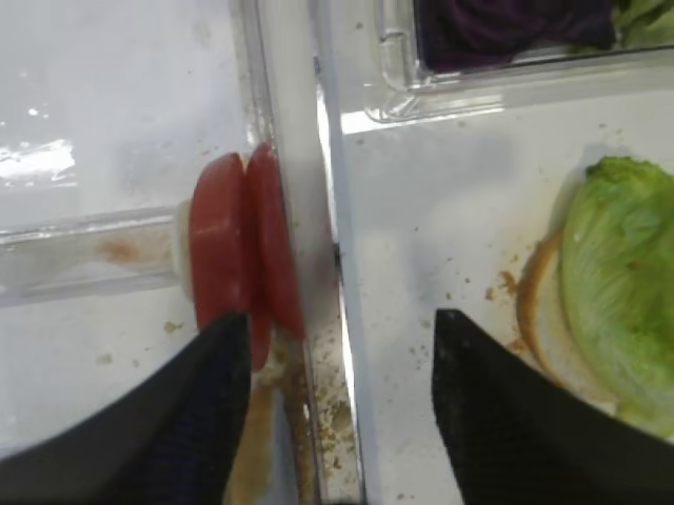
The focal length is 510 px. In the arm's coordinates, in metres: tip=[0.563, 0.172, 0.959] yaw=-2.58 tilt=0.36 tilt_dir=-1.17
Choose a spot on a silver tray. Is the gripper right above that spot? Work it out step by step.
Silver tray: pixel (328, 242)
Going straight down, the gripper lands at: (322, 280)
Error right in the image ≈ 0.003 m
Error up in the image ≈ 0.018 m
Image right, in the arm's axes = (cos(yaw), sin(yaw)) = (cos(-2.58), sin(-2.58)) = (-0.846, -0.533)
Image up, in the arm's axes = (-sin(yaw), cos(yaw)) = (0.533, -0.846)
Move = error right × image right + error up × image up = 0.003 × (-0.846, -0.533) + 0.018 × (0.533, -0.846) = (0.007, -0.017) m
Goal = tip + move = (0.563, 0.172) + (0.007, -0.017) = (0.570, 0.155) m
Distance to move = √(0.007² + (-0.017)²) = 0.018 m
Lined up (within 0.02 m)? 0.018 < 0.02, so yes
